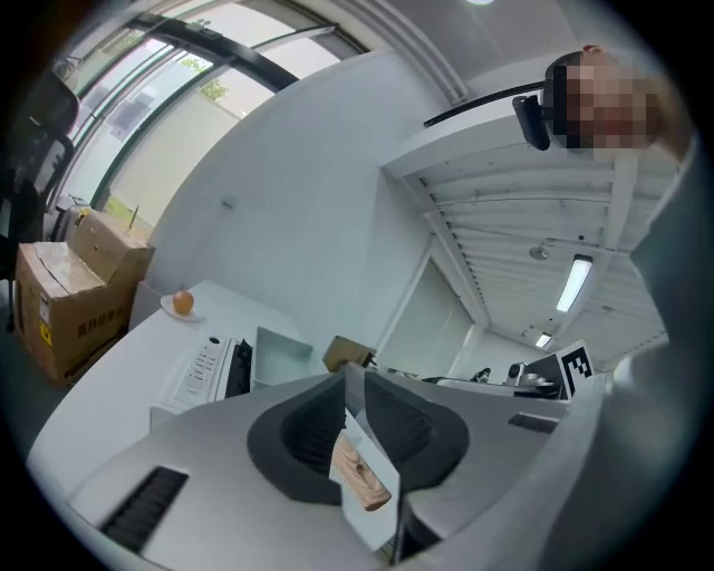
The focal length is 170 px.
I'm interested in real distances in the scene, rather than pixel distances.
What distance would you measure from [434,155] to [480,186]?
0.62 metres

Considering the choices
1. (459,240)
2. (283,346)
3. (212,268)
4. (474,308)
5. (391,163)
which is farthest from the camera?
(474,308)

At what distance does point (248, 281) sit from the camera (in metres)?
1.09

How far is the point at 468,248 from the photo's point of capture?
223.6 cm

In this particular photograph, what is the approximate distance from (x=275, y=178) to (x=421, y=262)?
1778mm

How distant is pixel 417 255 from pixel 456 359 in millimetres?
3739

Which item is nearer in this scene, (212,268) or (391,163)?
(212,268)

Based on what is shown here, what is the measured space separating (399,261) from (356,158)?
1134 mm

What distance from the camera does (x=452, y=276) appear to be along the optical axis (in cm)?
268.3

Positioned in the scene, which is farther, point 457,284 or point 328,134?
point 457,284

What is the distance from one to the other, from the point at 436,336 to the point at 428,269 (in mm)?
1455

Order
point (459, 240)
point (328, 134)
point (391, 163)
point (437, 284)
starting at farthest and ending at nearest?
point (437, 284), point (459, 240), point (391, 163), point (328, 134)

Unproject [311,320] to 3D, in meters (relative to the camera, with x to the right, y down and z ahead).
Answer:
(-0.396, 0.306, 1.408)

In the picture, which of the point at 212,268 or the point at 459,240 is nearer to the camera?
the point at 212,268

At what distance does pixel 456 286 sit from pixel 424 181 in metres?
2.07

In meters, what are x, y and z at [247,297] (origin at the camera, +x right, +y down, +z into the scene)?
(-0.792, 0.086, 1.078)

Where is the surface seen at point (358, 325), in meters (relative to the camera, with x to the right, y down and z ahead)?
(0.010, 0.407, 1.687)

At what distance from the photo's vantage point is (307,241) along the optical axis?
4.143 ft

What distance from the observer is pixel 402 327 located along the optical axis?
2.41 meters

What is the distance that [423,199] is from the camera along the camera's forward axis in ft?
5.68

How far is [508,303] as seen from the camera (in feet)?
9.20

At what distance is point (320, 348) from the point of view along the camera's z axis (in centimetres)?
150.6

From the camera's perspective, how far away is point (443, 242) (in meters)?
2.12
